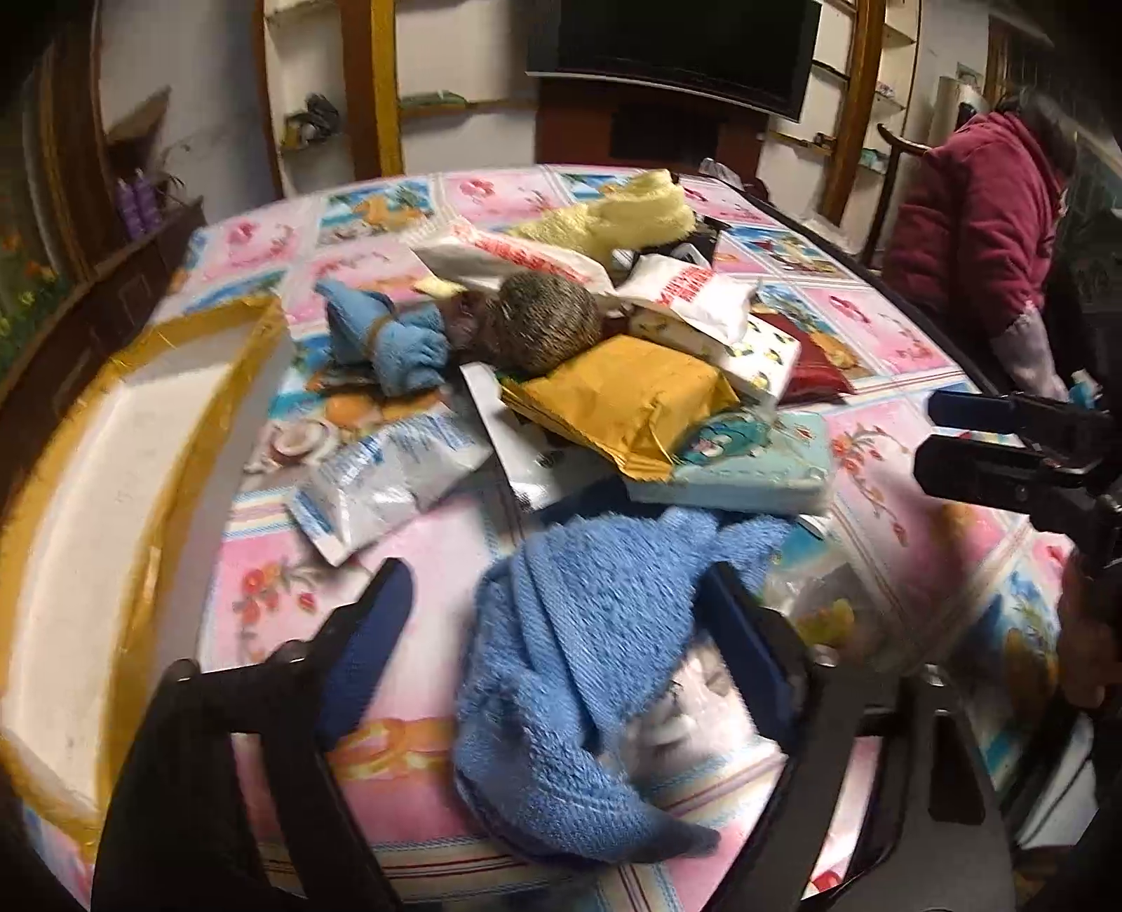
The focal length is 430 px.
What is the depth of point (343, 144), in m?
1.00
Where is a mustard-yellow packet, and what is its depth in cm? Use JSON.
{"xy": [629, 397], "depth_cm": 13.6}
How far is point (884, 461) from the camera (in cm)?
19.4
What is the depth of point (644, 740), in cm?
11.2
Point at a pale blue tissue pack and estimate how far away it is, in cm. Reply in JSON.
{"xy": [742, 460], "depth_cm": 12.5}
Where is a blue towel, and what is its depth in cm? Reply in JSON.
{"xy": [411, 346], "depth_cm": 18.5}
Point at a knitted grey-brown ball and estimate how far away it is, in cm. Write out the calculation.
Pixel: (543, 318)
Endpoints: (493, 337), (594, 300)
Span in pixels = √((594 - 493)² + (337 - 300)²) = 108 px
Real span ≈ 4.2 cm
Depth = focal length · real span / span in pixels = 430 · 4.2 / 108 = 16.7 cm
